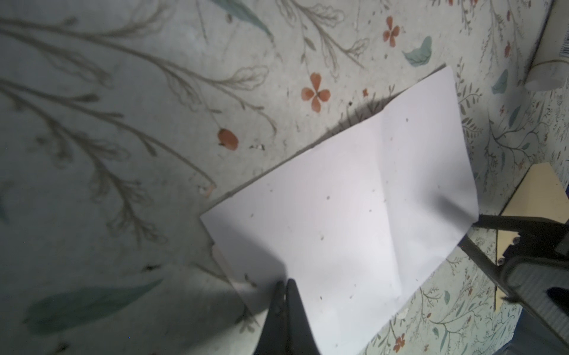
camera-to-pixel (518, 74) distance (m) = 0.192
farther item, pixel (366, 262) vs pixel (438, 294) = pixel (438, 294)
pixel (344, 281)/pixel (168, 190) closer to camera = pixel (168, 190)
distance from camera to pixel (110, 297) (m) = 0.064
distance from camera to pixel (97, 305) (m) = 0.062
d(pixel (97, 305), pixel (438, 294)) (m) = 0.266
